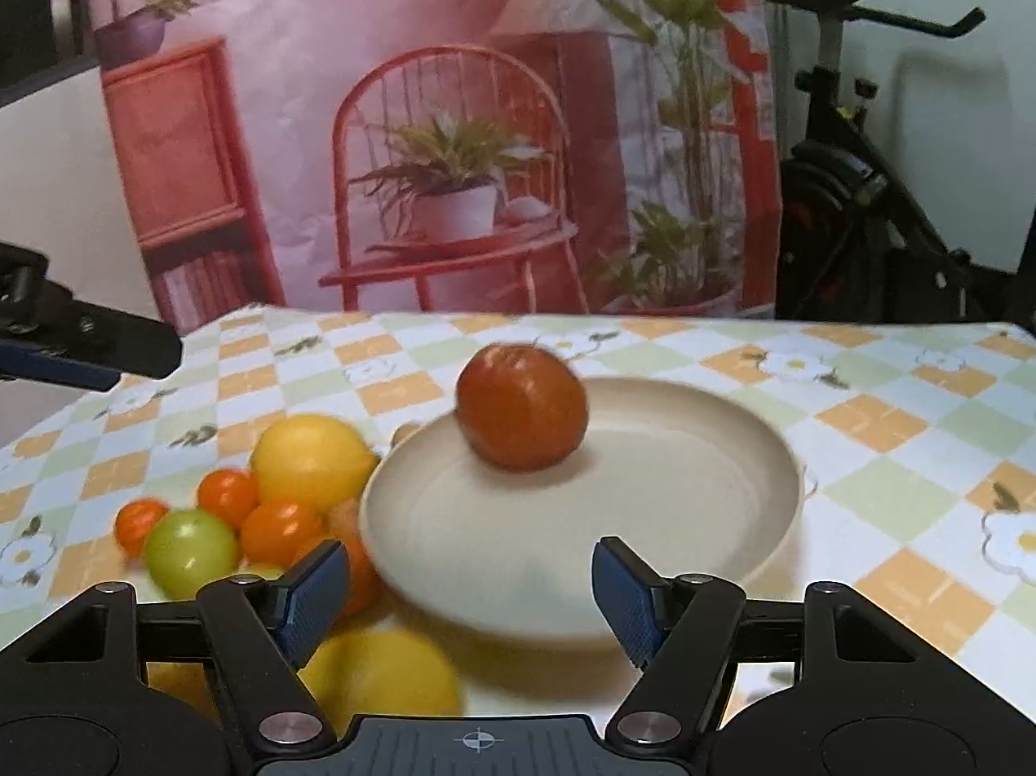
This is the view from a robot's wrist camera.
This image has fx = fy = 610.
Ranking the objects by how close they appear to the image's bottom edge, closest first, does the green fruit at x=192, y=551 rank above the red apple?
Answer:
yes
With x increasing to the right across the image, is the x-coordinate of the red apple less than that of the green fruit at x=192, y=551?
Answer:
no
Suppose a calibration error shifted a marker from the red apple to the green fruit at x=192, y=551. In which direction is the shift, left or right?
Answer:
left
